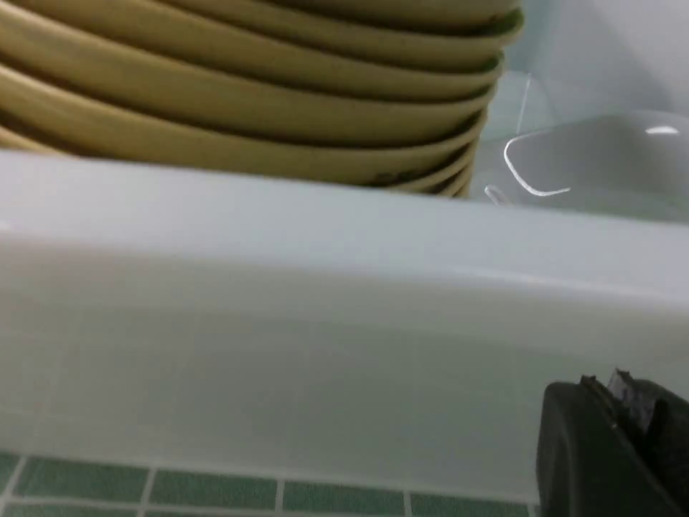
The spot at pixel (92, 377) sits 17.2cm from the camera.
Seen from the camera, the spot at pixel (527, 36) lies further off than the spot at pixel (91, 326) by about 40.6cm.
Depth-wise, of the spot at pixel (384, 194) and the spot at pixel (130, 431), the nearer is the spot at pixel (384, 194).
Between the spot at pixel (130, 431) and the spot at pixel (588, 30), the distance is 43.4cm.
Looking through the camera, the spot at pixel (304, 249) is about 12.4cm away.
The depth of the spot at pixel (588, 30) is 48.1cm.
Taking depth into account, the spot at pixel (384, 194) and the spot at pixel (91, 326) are 7.3cm apart.
